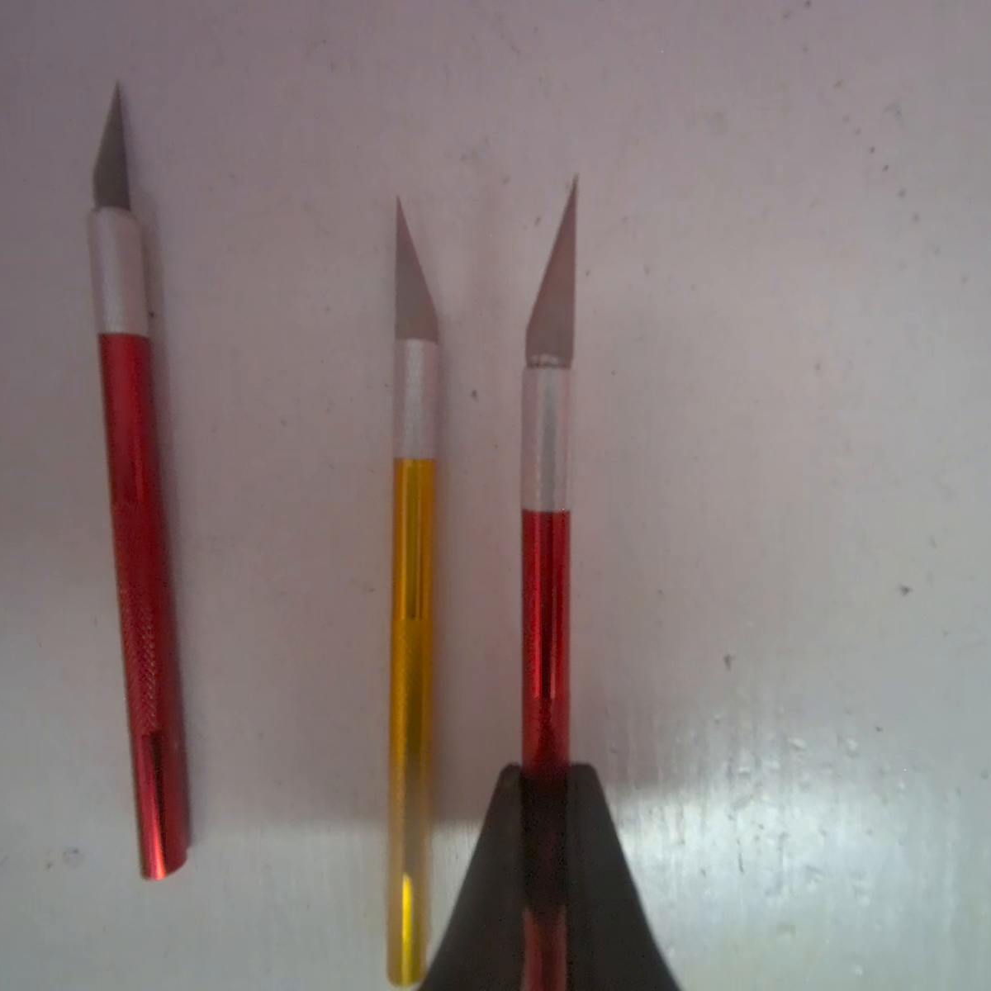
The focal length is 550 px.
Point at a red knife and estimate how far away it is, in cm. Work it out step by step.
Position in the image: (137, 548)
Edge pixels: (105, 123), (169, 873)
Span in the image = √((169 - 105)² + (873 - 123)²) = 753 px
Physical span ≈ 12.9 cm
Distance from the camera = focal length × physical span / span in the image = 550 × 12.9 / 753 = 9.4 cm
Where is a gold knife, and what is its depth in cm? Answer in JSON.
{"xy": [411, 651], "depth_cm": 10.1}
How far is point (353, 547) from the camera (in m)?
0.10
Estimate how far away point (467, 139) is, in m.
0.10
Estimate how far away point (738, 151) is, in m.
0.10
